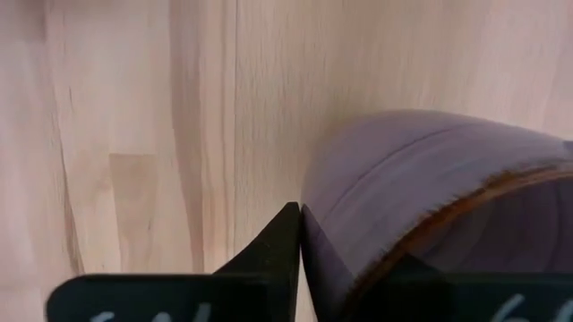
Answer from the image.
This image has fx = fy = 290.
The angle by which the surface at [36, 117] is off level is 0°.
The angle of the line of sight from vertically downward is 14°.
